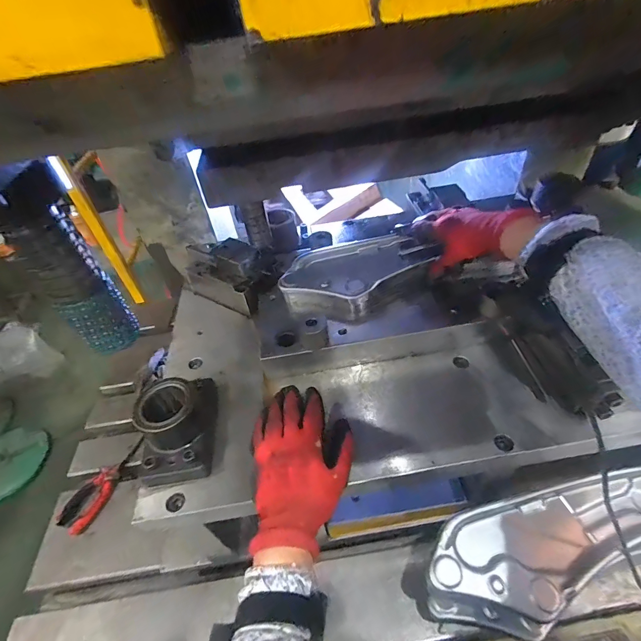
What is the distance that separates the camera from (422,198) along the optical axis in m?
0.722

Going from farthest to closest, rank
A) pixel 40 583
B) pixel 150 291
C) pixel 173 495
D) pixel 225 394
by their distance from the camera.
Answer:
pixel 150 291 → pixel 40 583 → pixel 225 394 → pixel 173 495

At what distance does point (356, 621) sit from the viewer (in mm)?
505

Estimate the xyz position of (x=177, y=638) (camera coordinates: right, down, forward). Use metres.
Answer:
(-0.198, 0.440, 0.501)

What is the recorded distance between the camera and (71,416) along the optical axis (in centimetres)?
204.1

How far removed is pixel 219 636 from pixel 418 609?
0.323 meters

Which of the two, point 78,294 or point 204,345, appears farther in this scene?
point 204,345

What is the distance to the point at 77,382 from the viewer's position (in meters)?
2.106

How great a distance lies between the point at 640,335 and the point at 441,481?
341 mm

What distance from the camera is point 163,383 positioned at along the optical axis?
43.1cm

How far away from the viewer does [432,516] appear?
21.14 inches

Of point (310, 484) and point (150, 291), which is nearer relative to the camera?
point (310, 484)

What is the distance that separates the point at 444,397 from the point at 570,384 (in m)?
0.154

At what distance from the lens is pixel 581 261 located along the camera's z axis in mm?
332

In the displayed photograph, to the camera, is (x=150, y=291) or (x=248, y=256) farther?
(x=150, y=291)

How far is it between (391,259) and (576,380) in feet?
0.963

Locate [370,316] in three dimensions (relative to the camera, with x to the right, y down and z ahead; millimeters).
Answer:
(78, -6, 562)

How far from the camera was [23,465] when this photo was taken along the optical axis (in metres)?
1.920

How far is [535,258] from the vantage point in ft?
1.250

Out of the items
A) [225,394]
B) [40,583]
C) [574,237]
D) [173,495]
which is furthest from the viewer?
[40,583]

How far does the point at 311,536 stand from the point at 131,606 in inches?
15.37

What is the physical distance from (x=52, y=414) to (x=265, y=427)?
2.183 metres

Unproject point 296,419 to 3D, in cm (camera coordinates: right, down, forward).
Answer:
(-2.8, 11.4, 41.6)
